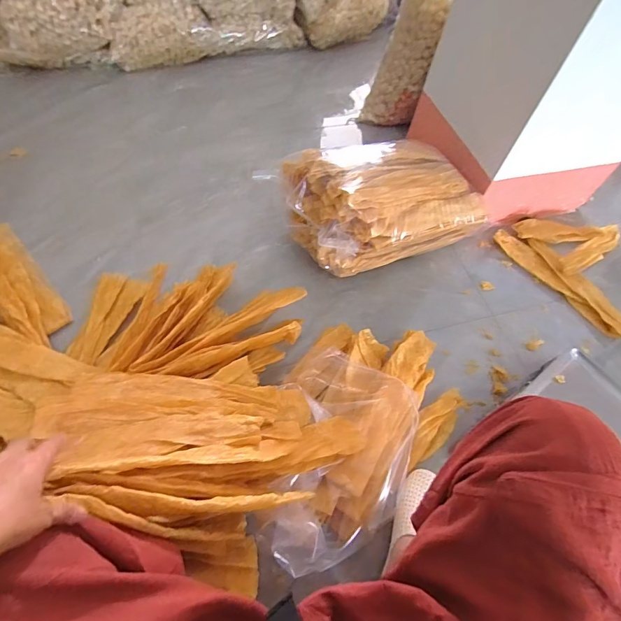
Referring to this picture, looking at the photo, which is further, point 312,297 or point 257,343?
point 312,297

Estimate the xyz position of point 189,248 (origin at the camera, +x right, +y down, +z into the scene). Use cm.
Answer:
(-29.7, -15.2, 97.5)

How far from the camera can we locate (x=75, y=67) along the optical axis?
1.286 metres

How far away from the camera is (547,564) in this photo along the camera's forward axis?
321 millimetres

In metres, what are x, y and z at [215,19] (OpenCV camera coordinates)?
(-0.315, -0.961, 1.314)

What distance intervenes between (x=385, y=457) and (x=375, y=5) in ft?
5.022

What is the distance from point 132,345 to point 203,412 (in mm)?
219

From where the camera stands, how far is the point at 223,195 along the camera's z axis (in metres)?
1.069

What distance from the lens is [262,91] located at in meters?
1.442

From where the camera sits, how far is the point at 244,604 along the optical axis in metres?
0.431

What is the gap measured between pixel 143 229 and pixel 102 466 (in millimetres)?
723

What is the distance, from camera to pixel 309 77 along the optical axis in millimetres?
1454

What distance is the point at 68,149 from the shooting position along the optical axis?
1147 millimetres

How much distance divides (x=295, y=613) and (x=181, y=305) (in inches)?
23.43

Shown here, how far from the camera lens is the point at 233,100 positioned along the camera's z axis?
4.632 feet

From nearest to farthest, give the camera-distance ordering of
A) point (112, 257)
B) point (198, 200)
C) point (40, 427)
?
point (40, 427), point (112, 257), point (198, 200)

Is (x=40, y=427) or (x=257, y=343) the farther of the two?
(x=257, y=343)

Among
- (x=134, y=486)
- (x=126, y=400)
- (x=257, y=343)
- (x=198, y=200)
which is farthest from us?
(x=198, y=200)

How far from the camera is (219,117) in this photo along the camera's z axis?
1.380 metres

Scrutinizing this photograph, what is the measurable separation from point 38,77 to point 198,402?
4.137 feet

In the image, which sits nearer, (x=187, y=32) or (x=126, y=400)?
(x=126, y=400)

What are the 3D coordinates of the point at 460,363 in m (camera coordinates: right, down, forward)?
(0.332, 0.118, 0.882)

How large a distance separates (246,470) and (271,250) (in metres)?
0.548
